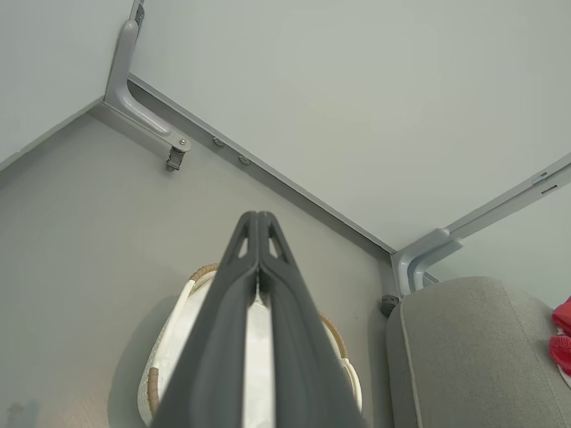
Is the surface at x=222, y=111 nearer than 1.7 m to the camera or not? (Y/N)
Y
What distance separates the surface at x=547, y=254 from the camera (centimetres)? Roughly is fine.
The surface at x=547, y=254 sits about 91 cm away.
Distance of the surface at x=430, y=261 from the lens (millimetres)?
Its depth is about 974 mm.
